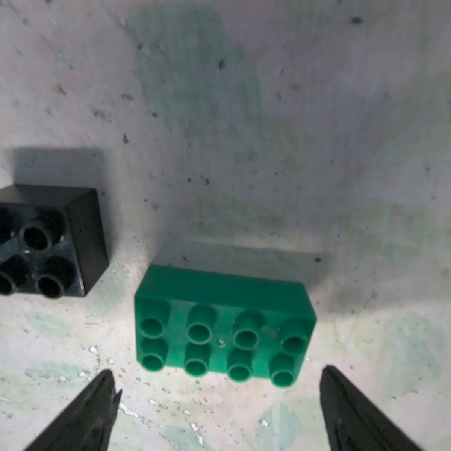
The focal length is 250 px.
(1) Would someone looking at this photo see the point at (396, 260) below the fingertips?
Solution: no
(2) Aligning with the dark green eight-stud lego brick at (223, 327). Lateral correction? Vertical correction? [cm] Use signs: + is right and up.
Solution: (+0.3, +1.8)
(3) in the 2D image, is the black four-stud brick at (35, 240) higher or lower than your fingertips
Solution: higher
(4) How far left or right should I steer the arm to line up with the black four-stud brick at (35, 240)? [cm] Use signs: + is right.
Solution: -5.7
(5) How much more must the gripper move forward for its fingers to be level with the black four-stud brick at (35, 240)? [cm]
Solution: 0.8
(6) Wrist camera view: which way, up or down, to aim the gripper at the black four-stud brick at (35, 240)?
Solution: up
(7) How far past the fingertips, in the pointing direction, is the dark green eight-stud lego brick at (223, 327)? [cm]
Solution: 0.5
